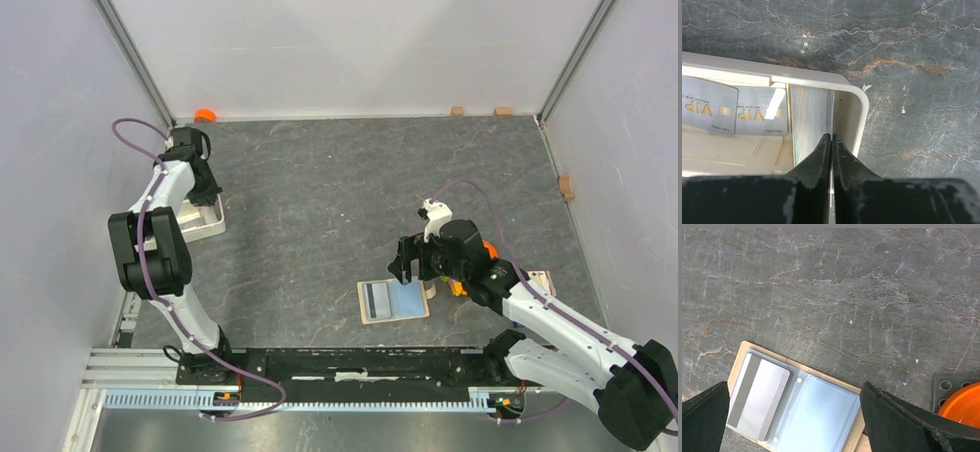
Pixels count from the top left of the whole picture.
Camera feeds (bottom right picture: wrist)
Fingertips to the dark studded plate at 948,386: how far? Roughly is fine. Don't use digits.
Answer: One hundred forty-one millimetres.
